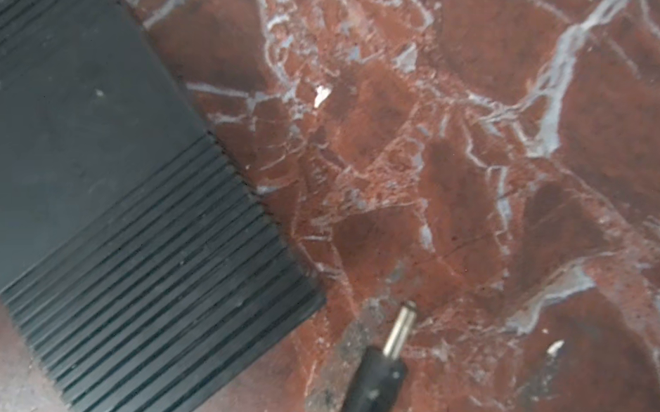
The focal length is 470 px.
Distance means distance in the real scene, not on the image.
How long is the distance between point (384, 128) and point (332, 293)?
0.051 metres

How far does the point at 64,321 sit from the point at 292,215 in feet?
0.215

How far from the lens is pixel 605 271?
0.483 ft

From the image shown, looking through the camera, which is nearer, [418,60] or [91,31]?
[91,31]

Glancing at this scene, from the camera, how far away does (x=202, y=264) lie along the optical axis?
0.399 ft

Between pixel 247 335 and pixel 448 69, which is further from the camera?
pixel 448 69

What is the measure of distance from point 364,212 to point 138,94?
0.232 ft

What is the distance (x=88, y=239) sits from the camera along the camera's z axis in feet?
0.396

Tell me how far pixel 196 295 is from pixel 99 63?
2.43 inches

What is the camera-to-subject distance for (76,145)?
0.400 ft

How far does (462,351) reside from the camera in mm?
145

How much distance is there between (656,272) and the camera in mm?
147

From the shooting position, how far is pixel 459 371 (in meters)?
0.145

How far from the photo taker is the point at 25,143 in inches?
4.79

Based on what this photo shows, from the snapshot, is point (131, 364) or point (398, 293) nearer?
point (131, 364)

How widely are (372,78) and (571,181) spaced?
6.9 centimetres

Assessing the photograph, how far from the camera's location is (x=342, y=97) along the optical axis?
0.488 feet

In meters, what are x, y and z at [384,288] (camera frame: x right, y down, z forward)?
(0.016, 0.024, 0.146)

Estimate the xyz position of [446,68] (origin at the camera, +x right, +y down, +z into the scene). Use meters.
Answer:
(0.037, -0.041, 0.150)

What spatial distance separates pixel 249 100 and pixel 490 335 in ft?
0.330

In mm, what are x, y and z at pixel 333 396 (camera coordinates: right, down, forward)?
(1, 54, 144)
